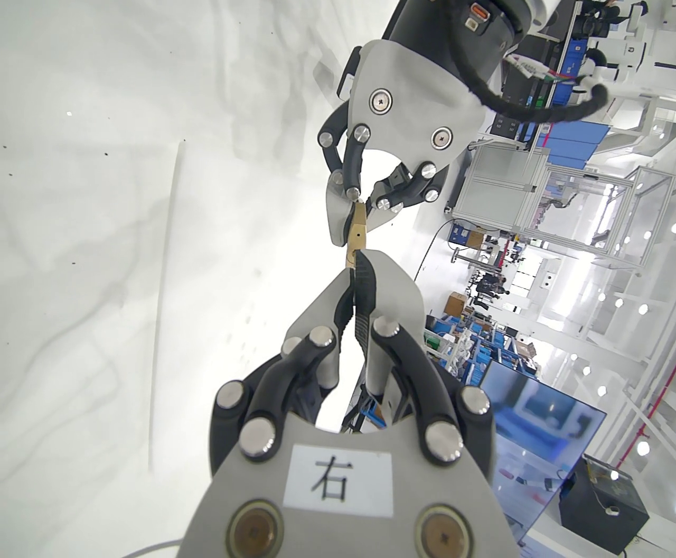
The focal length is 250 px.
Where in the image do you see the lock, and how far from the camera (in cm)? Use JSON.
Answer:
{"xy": [358, 230], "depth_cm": 15.8}

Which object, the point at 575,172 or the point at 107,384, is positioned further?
the point at 575,172

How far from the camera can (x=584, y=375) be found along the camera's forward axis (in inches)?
184.25

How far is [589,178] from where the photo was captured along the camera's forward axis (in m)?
2.39

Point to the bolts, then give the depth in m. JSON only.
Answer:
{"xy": [381, 101], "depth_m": 0.124}

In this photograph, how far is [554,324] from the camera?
5103 mm

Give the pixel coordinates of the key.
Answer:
(350, 260)

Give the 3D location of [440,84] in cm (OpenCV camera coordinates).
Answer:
(4.9, -8.6, 11.6)

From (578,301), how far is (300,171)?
675.0 centimetres

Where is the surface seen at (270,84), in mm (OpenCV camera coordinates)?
(-50, -131, 178)

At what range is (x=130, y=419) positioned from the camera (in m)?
0.18

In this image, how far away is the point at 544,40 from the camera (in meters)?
2.19

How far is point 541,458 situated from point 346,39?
2676 mm

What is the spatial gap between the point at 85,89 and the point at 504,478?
2907 mm

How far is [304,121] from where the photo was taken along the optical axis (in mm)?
211

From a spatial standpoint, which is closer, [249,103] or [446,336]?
[249,103]

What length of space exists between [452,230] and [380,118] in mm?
3936

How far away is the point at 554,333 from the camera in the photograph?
5.00m

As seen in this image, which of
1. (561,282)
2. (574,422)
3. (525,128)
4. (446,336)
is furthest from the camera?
(561,282)

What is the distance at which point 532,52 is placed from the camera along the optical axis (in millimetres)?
2255

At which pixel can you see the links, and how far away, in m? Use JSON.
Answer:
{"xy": [353, 155], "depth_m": 0.140}
